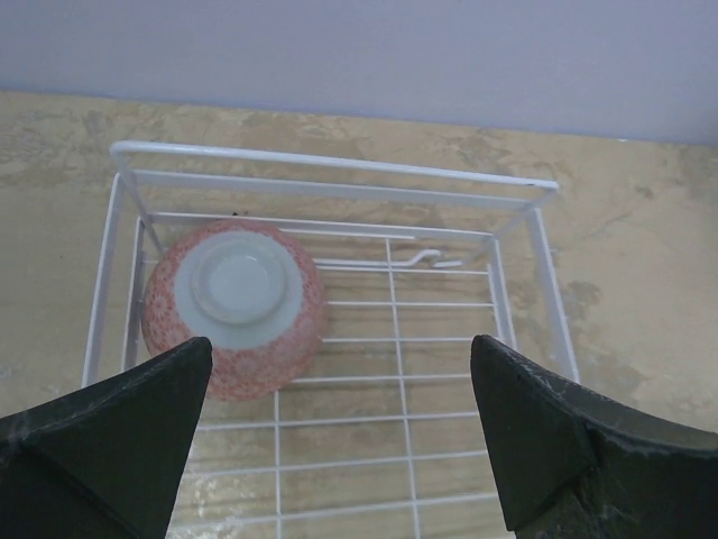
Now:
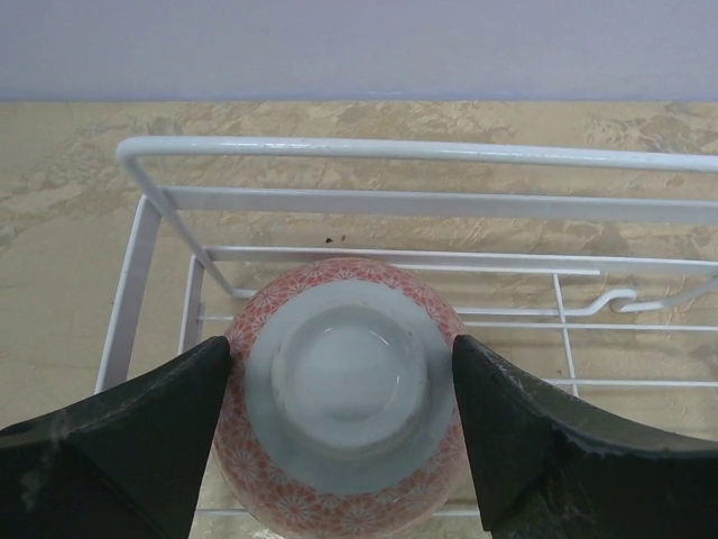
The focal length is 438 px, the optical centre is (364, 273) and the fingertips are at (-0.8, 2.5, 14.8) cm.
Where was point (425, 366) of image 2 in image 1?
[283, 276]
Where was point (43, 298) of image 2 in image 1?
out of view
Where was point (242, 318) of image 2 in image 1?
[169, 254]
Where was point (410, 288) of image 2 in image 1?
[277, 236]
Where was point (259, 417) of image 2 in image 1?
[183, 309]
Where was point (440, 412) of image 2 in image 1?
[292, 303]
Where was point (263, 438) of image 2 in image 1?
[186, 321]
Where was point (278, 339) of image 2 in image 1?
[194, 264]
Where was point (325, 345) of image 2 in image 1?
[223, 267]
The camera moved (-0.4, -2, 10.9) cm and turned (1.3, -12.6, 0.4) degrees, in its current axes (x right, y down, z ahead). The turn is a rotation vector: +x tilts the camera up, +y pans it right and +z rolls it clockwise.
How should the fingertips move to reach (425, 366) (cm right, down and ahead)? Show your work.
Match in image 1: (283, 276)
Lens distortion: small
Without the rotation = (283, 276) rotated by (-1.3, 12.6, -0.4) degrees = (380, 286)
Disparity in y = 286 - 366 = -80 px
Pixels from centre = 286 - 273 = 13 px
Depth = (focal length × move down - pixels from centre × move ahead) / disparity = (438 × (-2) - 13 × 10.9) / (-80) = (-876 - 141.7) / (-80) = -1017.7 / (-80) = 12.7 cm
Right of the camera = (x - centre x) × depth / focal length = (425 - 364) × 12.7 / 438 = 1.8 cm
Down from the camera = (y - centre y) × depth / focal length = (366 - 273) × 12.7 / 438 = 2.7 cm
From the fingertips = (right, down, depth) - fingertips = (1.8, 2.7, 12.7) - (-0.8, 2.5, 14.8) = (2.6, 0.2, -2.1) cm
Would closing now pinch that exact spot? maybe
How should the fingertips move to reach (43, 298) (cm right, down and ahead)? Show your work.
Match in image 1: out of view, so can't triangulate
Depth by eye ≈ 24.3 cm
Right of the camera ≈ -18.1 cm
Down from the camera ≈ 1.4 cm
From the fingertips = (right, down, depth) - fingertips = (-18.1, 1.4, 24.3) - (-0.8, 2.5, 14.8) = (-17.3, -1.1, 9.5) cm
Would closing now pinch that exact spot? no
